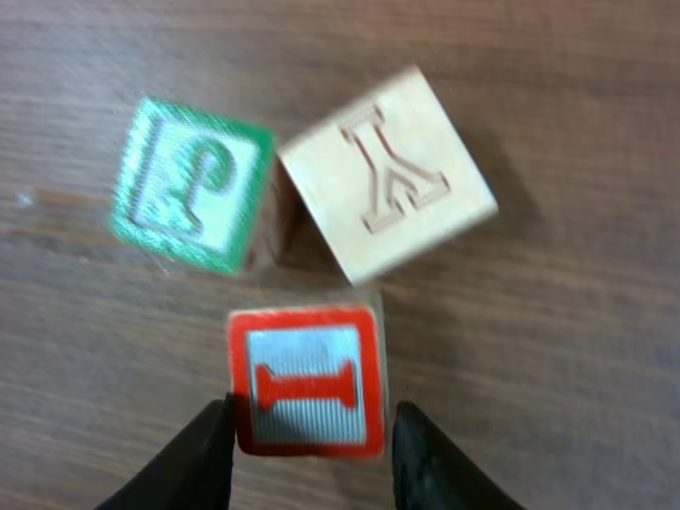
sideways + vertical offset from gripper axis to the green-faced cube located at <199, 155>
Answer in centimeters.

The gripper should go 2.2 cm left and 5.1 cm up.

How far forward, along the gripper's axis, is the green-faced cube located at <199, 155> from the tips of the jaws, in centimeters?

Still 1.9 cm.

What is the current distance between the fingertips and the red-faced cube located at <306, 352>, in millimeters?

Something like 16 mm.

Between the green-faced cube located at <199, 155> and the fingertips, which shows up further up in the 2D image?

The green-faced cube located at <199, 155> is further up in the 2D image.

